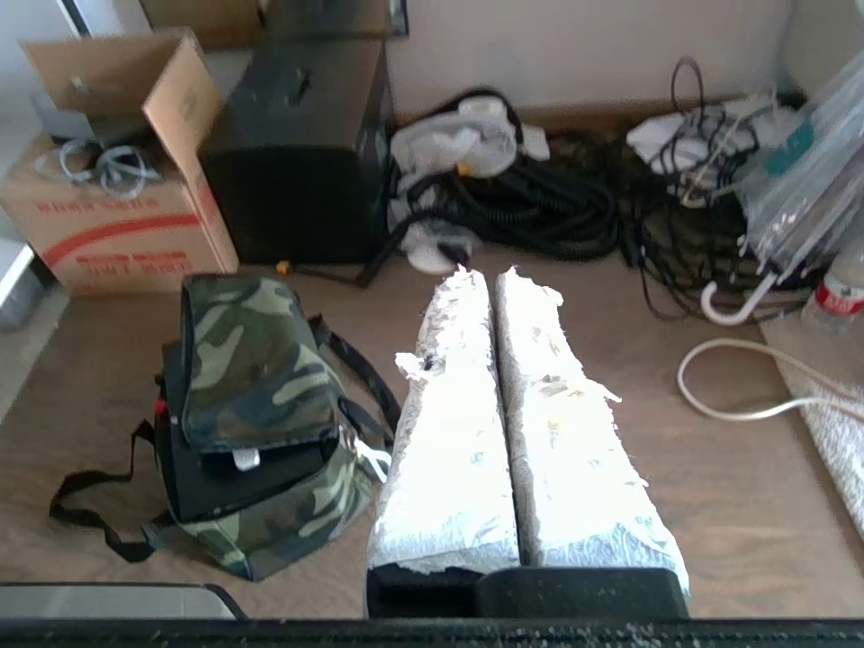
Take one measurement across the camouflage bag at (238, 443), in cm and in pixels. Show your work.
True size ~ 28.4 cm
Opposite edges: (160, 396), (356, 515)
Size in pixels = sqrt((356 - 160)**2 + (515 - 396)**2) = 229 px
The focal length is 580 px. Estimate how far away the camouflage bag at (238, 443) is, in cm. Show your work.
Depth = focal length * true size / size in pixels = 580 * 28.4 / 229 = 71.9 cm
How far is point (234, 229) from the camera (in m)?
1.01
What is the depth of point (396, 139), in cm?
112.0
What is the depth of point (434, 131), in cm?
108.8
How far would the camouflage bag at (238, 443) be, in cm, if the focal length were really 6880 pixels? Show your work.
Depth = focal length * true size / size in pixels = 6880 * 28.4 / 229 = 853.2 cm
